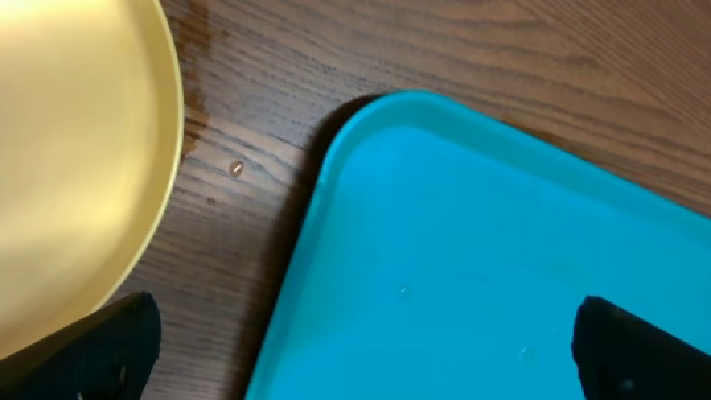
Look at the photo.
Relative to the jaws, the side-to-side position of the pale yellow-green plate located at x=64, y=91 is 4.3 inches left.
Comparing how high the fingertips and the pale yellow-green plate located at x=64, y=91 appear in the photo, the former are lower.
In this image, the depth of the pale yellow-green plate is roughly 6.1 inches.
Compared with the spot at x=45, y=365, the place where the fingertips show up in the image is higher.
